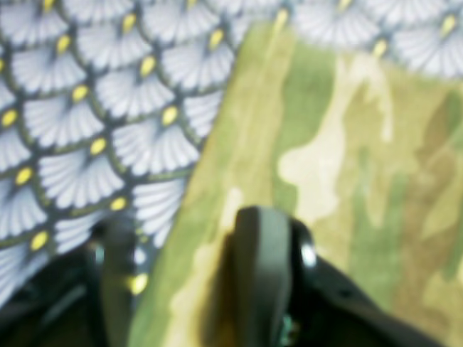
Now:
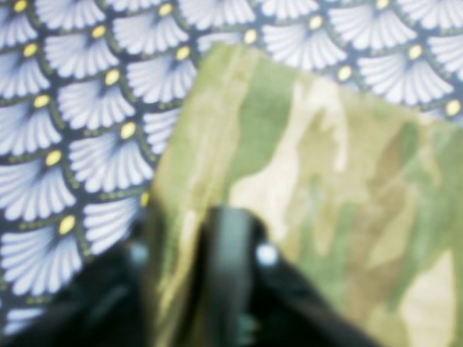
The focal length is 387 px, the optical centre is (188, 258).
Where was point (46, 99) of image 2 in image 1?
[83, 89]
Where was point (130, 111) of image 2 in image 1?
[170, 96]
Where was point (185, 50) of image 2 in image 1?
[219, 33]
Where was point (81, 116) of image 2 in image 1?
[121, 104]
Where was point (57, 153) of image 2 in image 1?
[100, 141]
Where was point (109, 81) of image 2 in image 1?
[145, 69]
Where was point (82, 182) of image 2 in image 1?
[127, 167]
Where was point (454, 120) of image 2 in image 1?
out of view
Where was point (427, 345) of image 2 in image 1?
out of view
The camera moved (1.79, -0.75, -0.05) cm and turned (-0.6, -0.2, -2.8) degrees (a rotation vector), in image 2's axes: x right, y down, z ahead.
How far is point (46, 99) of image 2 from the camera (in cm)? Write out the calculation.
In image 1: (83, 89)
Lens distortion: small
With the camera's turn undone = (83, 89) rotated by (0.6, 0.2, 2.8) degrees = (92, 79)
Shift in x = 92 − 46 = 46 px
Pixels from centre = 92 − 188 = -96 px
Depth = (focal length × move right − pixels from centre × move ahead) / shift = (387 × 1.79 − (-96) × (-0.05)) / 46 = (692.73 − 4.8) / 46 = 687.93 / 46 = 15.0 cm
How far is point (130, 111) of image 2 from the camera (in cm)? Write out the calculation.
In image 1: (170, 96)
Lens distortion: small
With the camera's turn undone = (170, 96) rotated by (0.6, 0.2, 2.8) degrees = (179, 91)
Shift in x = 179 − 130 = 49 px
Pixels from centre = 179 − 188 = -9 px
Depth = (focal length × move right − pixels from centre × move ahead) / shift = (387 × 1.79 − (-9) × (-0.05)) / 49 = (692.73 − 0.45) / 49 = 692.28 / 49 = 14.1 cm
